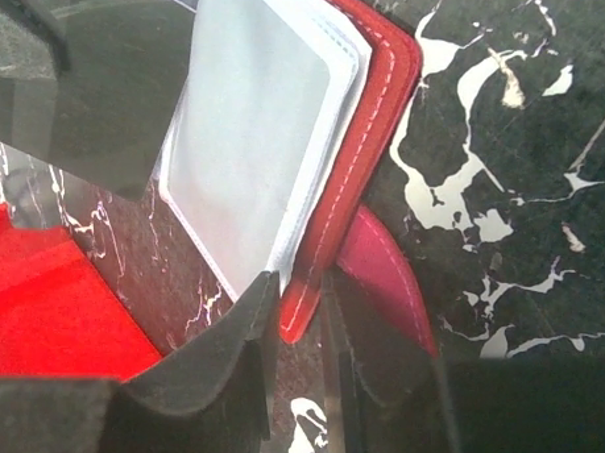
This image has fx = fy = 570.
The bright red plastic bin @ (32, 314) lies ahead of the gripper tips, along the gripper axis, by 6.4 cm.
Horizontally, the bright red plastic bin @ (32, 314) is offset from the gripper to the left.
